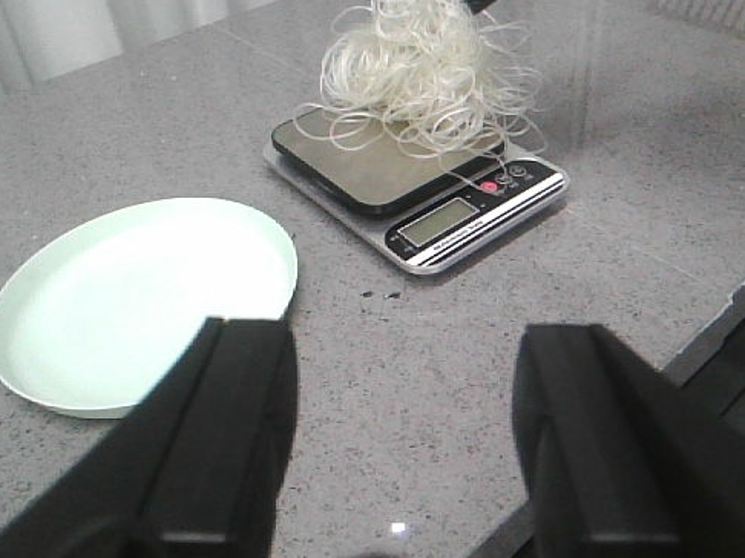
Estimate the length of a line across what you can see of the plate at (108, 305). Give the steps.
Real size ≈ 18.0 cm
Edges: (1, 381), (267, 217)
Size in the image = √((267 - 1)² + (381 - 217)²) = 312 px
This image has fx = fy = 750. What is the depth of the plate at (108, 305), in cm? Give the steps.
Distance from the camera = focal length · real size / size in the image = 750 · 18.0 / 312 = 43.3 cm
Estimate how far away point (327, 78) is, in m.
0.584
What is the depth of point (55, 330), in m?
0.453
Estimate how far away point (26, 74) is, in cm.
78.0
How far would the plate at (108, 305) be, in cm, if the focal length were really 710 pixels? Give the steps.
Distance from the camera = focal length · real size / size in the image = 710 · 18.0 / 312 = 41.0 cm
